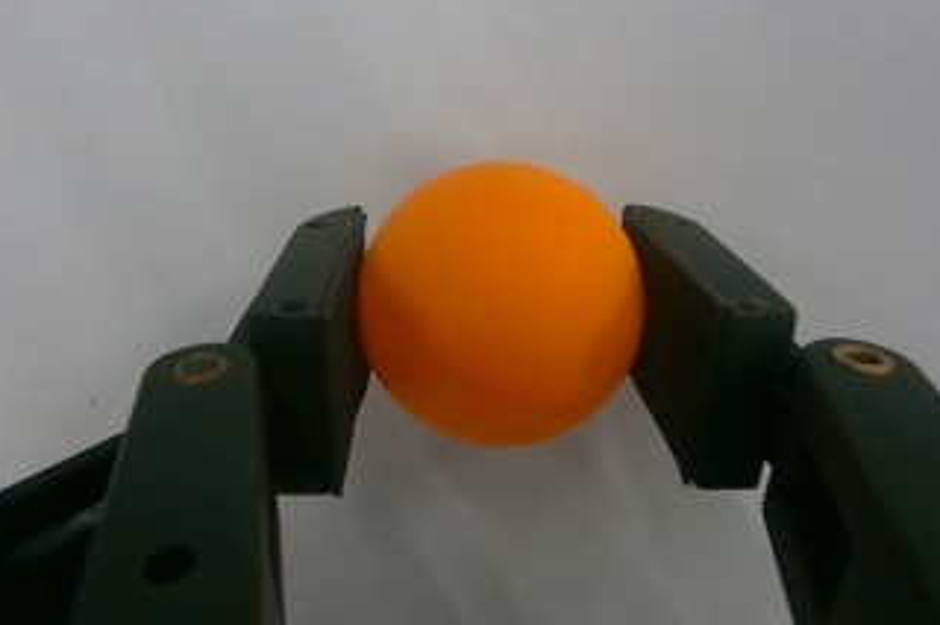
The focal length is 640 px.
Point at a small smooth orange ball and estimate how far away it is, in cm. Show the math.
Location: (497, 283)
Endpoints: (359, 303), (641, 303)
Size in the image = 641 - 359 = 282 px
Actual size ≈ 4.0 cm
Depth = focal length * actual size / size in the image = 640 * 4.0 / 282 = 9.1 cm
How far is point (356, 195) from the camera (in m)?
0.118
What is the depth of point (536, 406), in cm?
8.7
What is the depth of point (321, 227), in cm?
10.0
